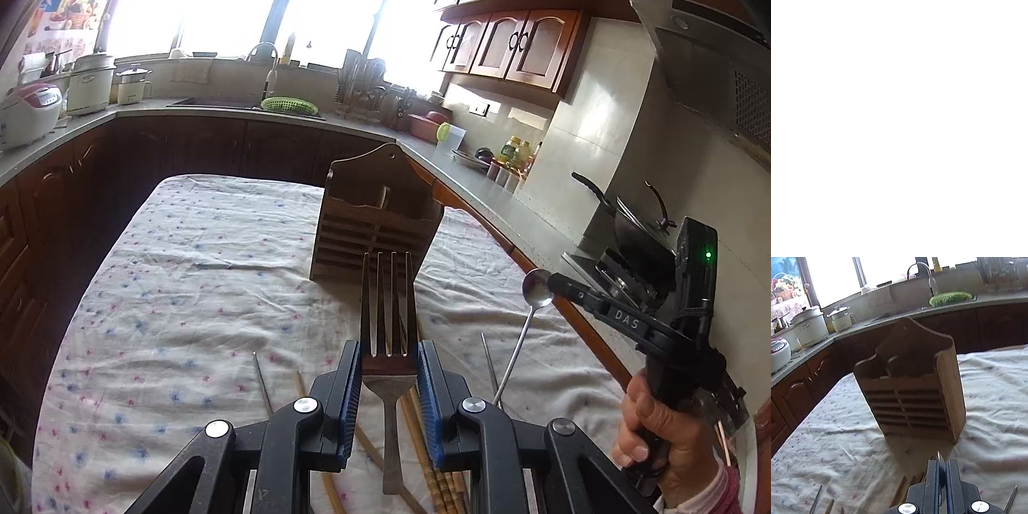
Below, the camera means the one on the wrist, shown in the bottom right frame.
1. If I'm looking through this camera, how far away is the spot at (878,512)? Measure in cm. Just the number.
24.1
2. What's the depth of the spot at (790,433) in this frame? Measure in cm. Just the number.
116.7
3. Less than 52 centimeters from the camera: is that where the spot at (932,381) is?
yes
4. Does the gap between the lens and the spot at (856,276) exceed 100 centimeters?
yes
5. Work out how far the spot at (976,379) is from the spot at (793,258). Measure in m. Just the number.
2.592
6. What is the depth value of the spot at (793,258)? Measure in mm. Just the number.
1982
